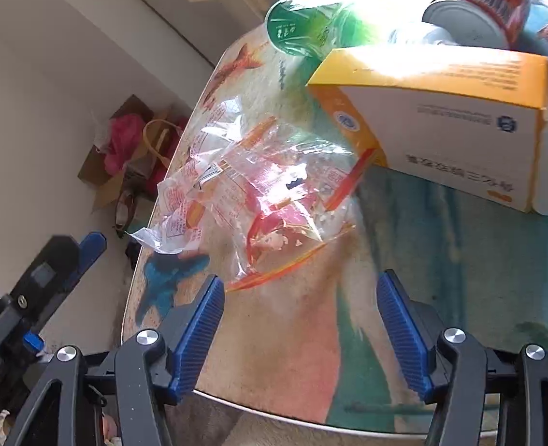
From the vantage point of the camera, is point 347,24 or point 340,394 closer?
point 340,394

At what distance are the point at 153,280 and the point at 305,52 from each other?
0.929ft

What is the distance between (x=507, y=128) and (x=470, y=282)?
7.5 cm

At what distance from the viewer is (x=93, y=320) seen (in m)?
1.27

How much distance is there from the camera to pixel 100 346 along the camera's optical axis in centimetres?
127.6

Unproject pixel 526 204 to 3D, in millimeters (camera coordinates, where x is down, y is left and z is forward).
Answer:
(-7, -120, 105)

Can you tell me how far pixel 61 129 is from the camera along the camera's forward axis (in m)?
1.20

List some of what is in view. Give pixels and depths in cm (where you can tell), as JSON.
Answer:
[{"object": "carton", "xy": [447, 118], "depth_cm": 9.8}, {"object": "wrapper", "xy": [253, 185]}]

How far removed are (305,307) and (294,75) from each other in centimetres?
25.4

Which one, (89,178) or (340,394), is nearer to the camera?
(340,394)

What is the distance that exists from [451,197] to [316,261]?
0.09 meters

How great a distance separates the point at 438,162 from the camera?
0.13 meters

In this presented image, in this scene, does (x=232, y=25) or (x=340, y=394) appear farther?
(x=232, y=25)

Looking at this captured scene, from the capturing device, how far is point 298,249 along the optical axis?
196 mm

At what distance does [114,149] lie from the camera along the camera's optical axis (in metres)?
1.22

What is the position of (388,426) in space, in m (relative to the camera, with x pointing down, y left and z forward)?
(0.100, -0.053, 0.112)

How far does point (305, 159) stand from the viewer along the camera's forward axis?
22.9 centimetres

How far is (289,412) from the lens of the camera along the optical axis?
149mm
